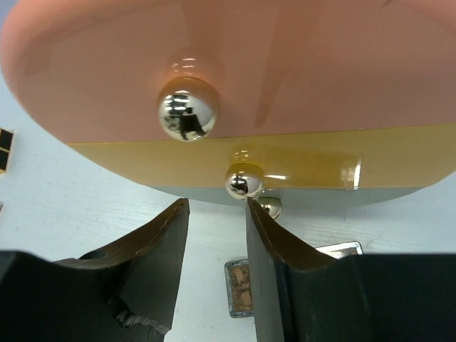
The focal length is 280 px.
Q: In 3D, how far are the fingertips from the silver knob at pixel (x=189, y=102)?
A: 6.9cm.
